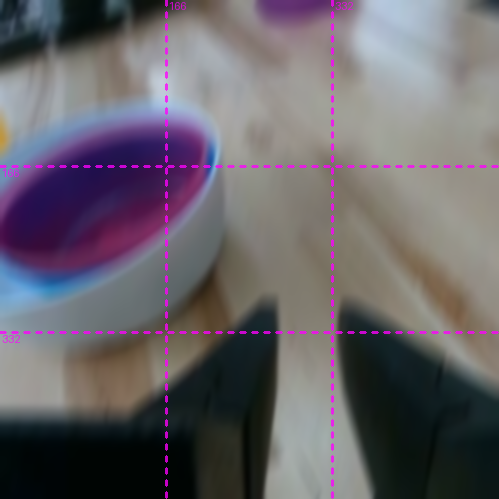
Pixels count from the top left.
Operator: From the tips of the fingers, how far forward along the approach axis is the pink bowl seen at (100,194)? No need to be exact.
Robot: 187mm
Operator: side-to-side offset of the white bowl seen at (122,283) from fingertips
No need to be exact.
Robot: 72mm to the left
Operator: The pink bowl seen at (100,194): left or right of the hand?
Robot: left
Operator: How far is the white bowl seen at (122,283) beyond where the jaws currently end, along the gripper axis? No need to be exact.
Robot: 75mm
